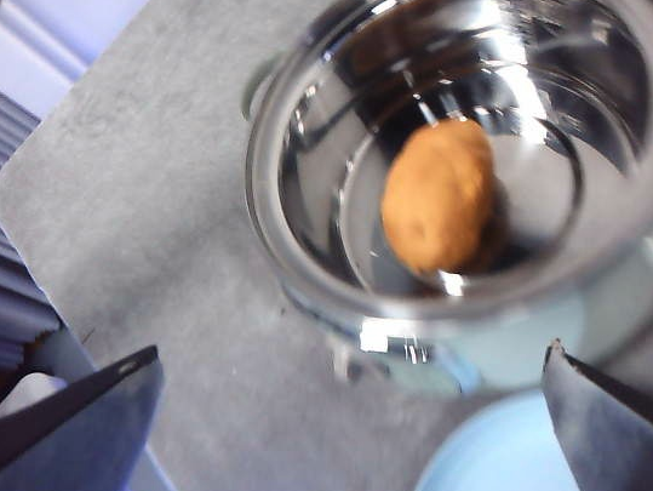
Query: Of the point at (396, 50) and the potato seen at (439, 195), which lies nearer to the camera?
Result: From the camera's viewpoint, the closer of the point at (396, 50) and the potato seen at (439, 195) is the potato seen at (439, 195).
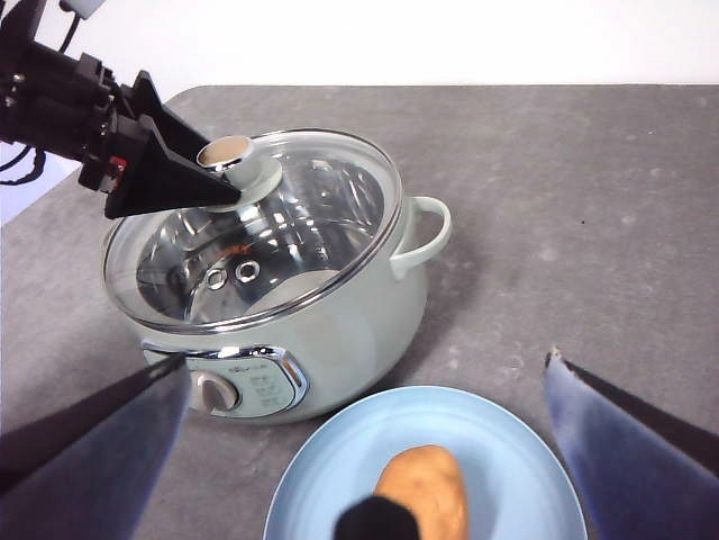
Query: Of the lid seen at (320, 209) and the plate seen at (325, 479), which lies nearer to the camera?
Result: From the camera's viewpoint, the closer of the lid seen at (320, 209) and the plate seen at (325, 479) is the plate.
